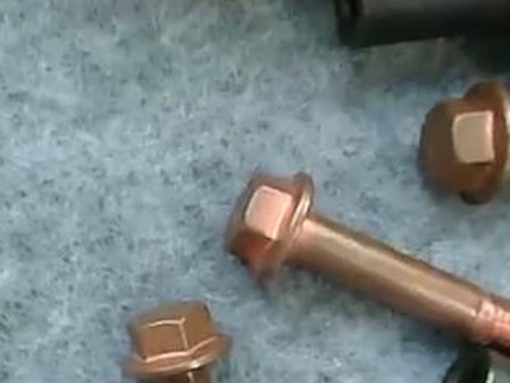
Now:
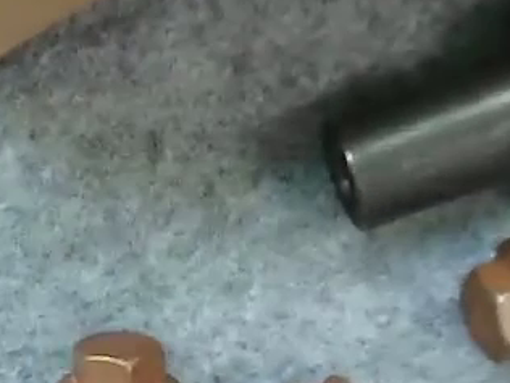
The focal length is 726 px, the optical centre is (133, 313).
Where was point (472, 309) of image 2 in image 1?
[428, 140]
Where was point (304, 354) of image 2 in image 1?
[276, 164]
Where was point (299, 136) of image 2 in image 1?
out of view
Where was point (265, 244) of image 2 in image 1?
[266, 55]
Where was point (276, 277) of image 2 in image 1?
[269, 87]
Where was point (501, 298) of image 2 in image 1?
[458, 118]
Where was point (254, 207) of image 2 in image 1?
[265, 19]
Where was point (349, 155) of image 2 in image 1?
out of view
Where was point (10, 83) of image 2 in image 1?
out of view
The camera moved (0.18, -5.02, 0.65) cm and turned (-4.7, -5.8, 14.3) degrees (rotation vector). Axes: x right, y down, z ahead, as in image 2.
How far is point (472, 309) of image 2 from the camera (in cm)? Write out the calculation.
In image 1: (428, 140)
Lens distortion: small
With the camera's turn undone = (428, 140) rotated by (4.7, 5.8, -14.3) degrees = (462, -16)
Parallax in y = -16 - 309 = -325 px
Pixels from centre = -16 - 313 = -329 px
Depth = (focal length * move down - pixels from centre * move ahead) / parallax = (726 * (-5.02) - (-329) * 0.65) / (-325) = (-3644.52 - (-213.85)) / (-325) = -3430.67 / (-325) = 10.6 cm
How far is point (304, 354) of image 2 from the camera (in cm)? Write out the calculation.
In image 1: (276, 164)
Lens distortion: small
With the camera's turn undone = (276, 164) rotated by (4.7, 5.8, -14.3) degrees = (306, 55)
Parallax in y = 55 - 354 = -299 px
Pixels from centre = 55 - 313 = -258 px
Depth = (focal length * move down - pixels from centre * move ahead) / parallax = (726 * (-5.02) - (-258) * 0.65) / (-299) = (-3644.52 - (-167.7)) / (-299) = -3476.82 / (-299) = 11.6 cm
